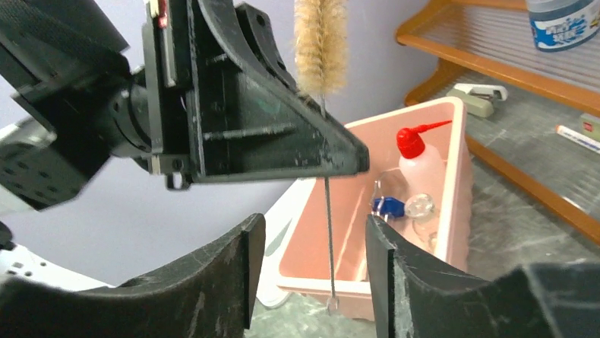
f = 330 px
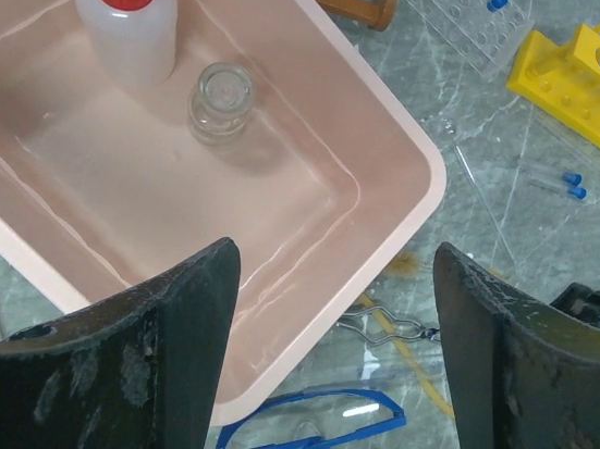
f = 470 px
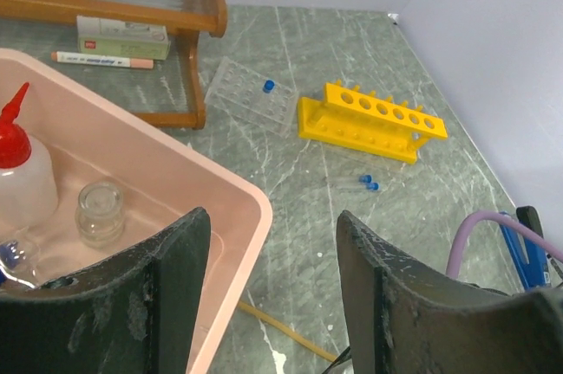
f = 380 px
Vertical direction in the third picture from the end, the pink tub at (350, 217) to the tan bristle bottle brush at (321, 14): up.
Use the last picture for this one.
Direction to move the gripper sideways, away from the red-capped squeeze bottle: right.
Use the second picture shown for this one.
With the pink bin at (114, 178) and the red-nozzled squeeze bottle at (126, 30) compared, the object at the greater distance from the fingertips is the pink bin.
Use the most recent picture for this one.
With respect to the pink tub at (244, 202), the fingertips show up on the right side of the frame.
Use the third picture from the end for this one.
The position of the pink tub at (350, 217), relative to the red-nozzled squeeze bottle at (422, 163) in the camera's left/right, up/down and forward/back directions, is 9.2 cm left, 8.2 cm down and 9.0 cm forward.
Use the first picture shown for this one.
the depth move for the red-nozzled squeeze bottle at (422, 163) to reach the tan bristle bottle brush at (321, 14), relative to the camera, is closer
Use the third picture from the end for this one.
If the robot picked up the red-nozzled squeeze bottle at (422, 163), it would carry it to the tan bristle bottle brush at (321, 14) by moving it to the left in the frame.
